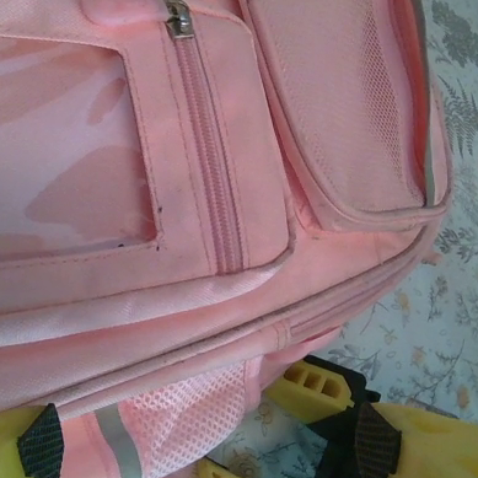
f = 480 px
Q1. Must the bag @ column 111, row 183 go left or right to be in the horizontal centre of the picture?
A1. right

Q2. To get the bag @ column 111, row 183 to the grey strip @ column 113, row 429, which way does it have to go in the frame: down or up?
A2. down

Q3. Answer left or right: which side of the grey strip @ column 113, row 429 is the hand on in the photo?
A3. right

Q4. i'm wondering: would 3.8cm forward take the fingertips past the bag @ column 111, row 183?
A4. no

